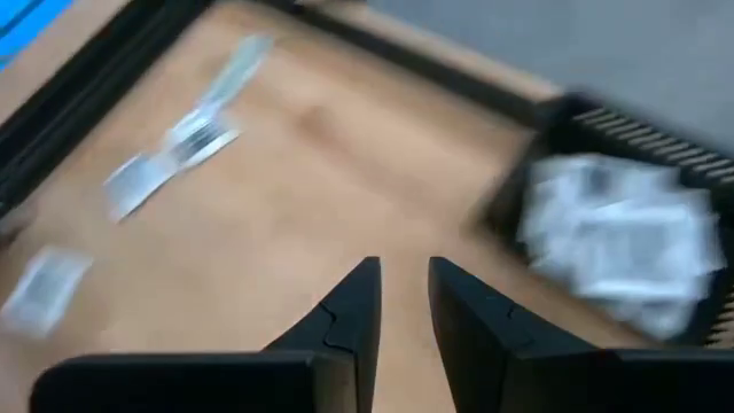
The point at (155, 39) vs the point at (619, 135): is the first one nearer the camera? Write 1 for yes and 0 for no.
0
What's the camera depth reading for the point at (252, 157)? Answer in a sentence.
The point at (252, 157) has a depth from the camera of 31.6 cm.
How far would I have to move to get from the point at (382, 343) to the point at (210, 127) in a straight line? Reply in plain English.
Straight-line distance, the point at (382, 343) to the point at (210, 127): 24.1 cm.
